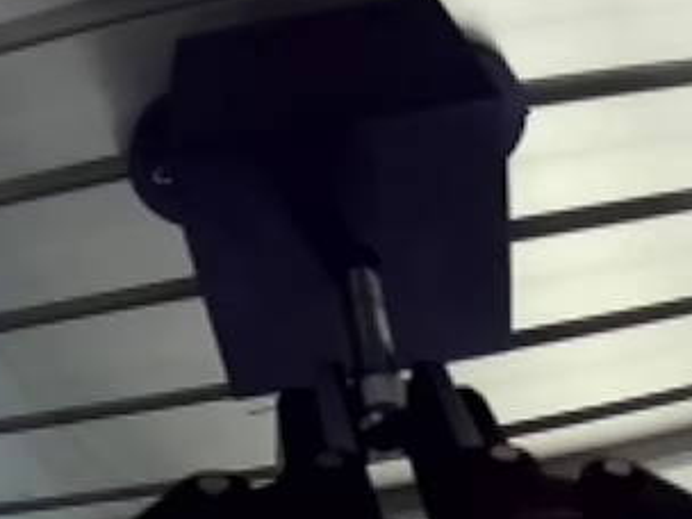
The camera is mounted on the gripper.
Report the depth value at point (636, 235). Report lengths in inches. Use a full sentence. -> Point (636, 235) lies at roughly 11.8 inches from the camera.
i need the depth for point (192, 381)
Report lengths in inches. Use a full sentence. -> Judging by eye, point (192, 381) is 12.3 inches from the camera.
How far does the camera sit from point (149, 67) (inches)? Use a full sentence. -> Point (149, 67) sits 9.5 inches from the camera.
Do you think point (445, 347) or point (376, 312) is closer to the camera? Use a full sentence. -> In the depth comparison of point (445, 347) and point (376, 312), the closer one is point (376, 312).
